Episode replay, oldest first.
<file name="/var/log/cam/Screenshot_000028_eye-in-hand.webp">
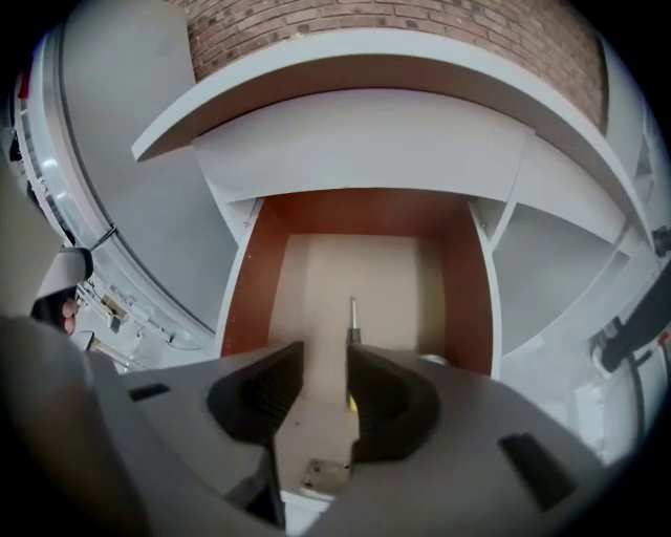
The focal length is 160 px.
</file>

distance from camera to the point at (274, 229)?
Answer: 9.7 in.
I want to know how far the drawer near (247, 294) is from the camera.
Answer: Around 7.4 in.
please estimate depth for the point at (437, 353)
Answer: Roughly 7.2 in from the viewpoint.
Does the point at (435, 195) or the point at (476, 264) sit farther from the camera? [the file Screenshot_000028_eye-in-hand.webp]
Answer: The farther one is the point at (435, 195).
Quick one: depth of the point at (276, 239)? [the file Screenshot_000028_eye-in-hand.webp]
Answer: Maybe 10.0 in.
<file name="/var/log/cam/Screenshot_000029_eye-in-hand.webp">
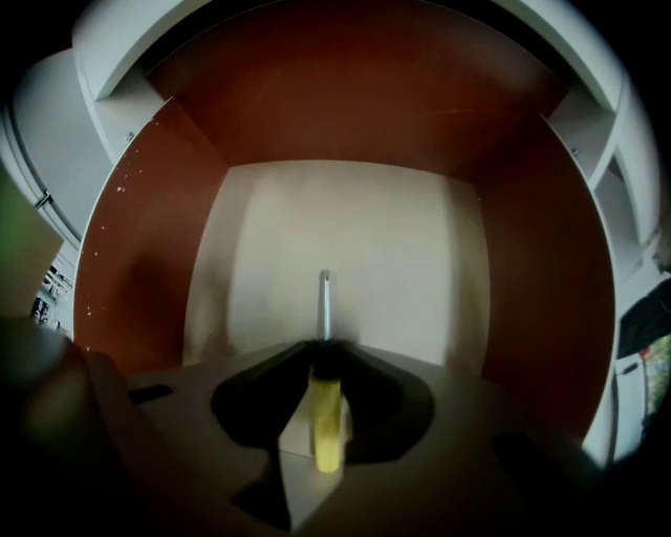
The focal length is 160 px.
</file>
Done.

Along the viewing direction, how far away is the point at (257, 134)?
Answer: 4.5 in or so.
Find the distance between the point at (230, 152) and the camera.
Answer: About 5.2 in from the camera.
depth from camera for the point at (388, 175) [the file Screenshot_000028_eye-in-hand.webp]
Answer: It's about 4.5 in away.
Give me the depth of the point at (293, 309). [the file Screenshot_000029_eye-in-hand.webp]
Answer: Close to 4.4 in.
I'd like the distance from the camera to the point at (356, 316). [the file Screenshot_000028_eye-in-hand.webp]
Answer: Estimated at 8.8 in.
